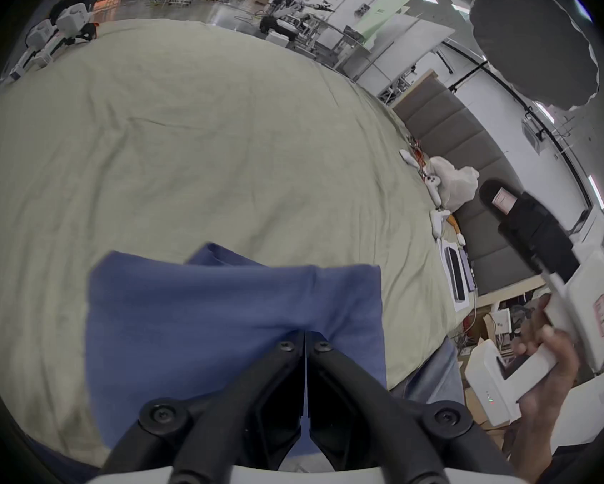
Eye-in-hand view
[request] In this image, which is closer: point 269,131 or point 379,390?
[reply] Point 379,390
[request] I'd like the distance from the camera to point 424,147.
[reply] 806 millimeters
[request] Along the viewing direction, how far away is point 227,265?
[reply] 169 millimeters
